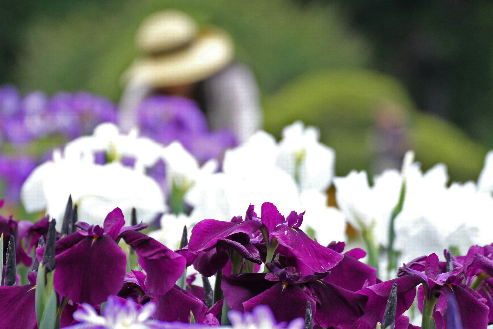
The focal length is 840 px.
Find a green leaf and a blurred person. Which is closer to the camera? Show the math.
Green leaf: at (40, 295), depth ≈ 85.5 cm
Blurred person: at (191, 73), depth ≈ 244.9 cm
Depths: 85.5 < 244.9
Closer to the camera: green leaf
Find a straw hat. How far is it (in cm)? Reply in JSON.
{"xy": [178, 51], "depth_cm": 255.3}
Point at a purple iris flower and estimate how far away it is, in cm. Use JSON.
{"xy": [270, 236], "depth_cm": 87.5}
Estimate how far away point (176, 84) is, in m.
2.48
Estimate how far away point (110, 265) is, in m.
0.85
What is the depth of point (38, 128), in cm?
193.9
